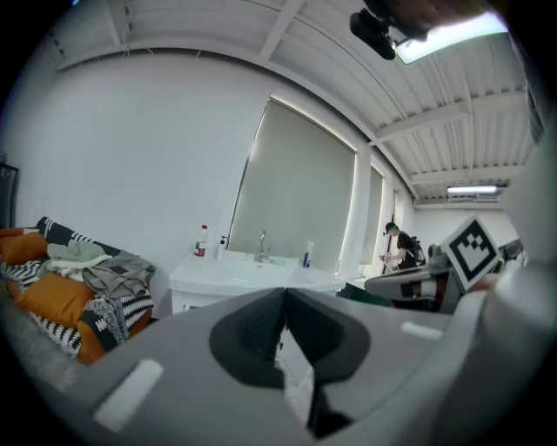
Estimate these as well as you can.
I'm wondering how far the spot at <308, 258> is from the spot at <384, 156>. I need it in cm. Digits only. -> 240.8
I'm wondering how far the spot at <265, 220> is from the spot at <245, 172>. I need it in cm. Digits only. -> 48.5
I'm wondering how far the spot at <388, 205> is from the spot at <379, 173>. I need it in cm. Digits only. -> 64.5
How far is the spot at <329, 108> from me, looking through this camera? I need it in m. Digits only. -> 1.363
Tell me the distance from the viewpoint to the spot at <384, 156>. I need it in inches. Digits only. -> 74.8
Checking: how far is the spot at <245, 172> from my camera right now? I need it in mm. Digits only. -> 1148
